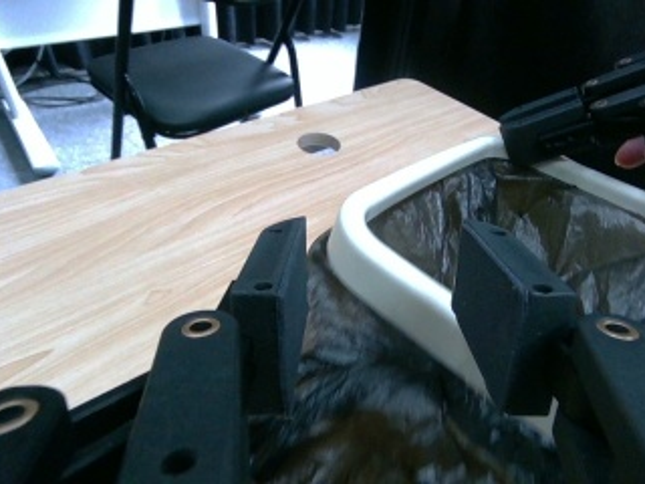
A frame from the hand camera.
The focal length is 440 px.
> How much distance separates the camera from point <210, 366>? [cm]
6.3 centimetres
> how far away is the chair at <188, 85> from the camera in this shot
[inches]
37.4 inches
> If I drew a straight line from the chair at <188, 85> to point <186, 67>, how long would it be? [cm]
9.6 centimetres
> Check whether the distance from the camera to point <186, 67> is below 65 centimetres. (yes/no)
no
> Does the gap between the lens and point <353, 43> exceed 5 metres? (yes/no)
no
